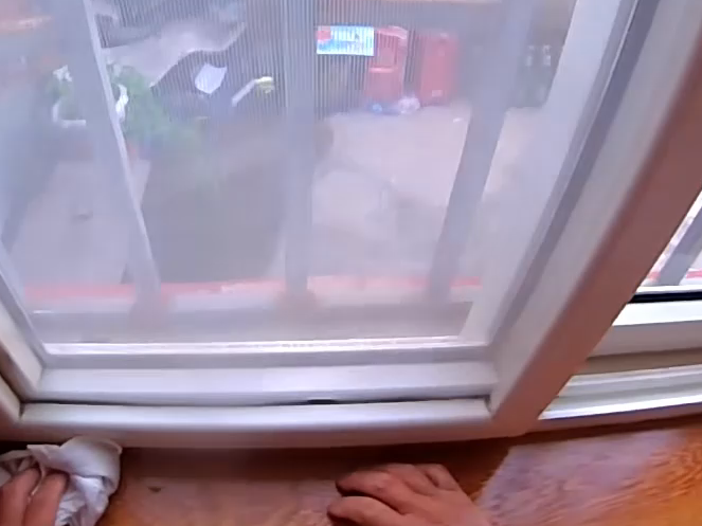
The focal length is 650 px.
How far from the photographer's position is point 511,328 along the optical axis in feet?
1.518

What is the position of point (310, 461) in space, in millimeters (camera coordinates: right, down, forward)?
(-30, 161, 512)

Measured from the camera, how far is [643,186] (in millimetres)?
279

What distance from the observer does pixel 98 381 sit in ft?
1.503

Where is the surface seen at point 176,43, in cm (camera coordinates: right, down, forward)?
(-68.6, -91.0, 250.0)

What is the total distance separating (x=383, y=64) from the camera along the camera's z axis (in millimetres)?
2527

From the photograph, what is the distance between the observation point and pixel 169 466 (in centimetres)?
49.6

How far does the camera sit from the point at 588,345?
40.5 cm

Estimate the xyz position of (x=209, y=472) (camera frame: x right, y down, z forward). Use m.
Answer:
(-0.110, 0.169, 0.496)

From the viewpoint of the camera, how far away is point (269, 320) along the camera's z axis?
2.052ft

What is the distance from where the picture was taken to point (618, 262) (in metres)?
0.330

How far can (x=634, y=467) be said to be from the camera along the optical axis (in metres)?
0.542
